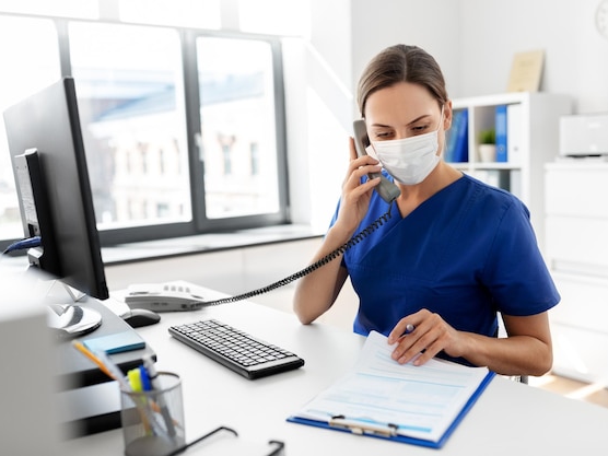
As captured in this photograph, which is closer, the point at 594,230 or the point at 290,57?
the point at 594,230

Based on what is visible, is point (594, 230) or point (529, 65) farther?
point (529, 65)

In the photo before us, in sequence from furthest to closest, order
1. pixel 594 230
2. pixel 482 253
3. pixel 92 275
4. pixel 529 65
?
pixel 529 65 > pixel 594 230 > pixel 482 253 > pixel 92 275

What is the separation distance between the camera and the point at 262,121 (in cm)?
365

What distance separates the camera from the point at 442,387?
3.39 ft

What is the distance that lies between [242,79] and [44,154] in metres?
2.51

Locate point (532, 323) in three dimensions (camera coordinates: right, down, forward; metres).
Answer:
(0.47, 0.20, 1.32)

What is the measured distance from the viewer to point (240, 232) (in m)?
3.44

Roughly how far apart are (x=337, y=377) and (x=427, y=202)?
0.50 meters

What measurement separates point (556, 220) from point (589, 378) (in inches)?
30.7

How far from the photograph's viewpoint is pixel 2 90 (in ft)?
9.04

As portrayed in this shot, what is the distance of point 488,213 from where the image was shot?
54.0 inches

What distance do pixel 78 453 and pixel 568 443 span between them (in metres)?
0.67

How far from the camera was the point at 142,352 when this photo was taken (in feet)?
3.27

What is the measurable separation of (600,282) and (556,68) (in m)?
1.20

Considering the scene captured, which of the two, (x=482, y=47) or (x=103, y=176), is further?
(x=482, y=47)

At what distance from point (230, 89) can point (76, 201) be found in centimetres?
256

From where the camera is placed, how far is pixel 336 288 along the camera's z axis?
1568mm

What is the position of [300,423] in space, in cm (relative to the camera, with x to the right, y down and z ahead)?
(-1, 29, 95)

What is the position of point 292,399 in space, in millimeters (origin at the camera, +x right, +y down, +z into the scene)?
(-19, 280, 1045)

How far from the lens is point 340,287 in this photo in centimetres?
160

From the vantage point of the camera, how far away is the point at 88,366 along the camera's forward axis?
0.93 metres

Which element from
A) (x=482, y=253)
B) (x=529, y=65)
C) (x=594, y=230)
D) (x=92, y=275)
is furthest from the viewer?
(x=529, y=65)
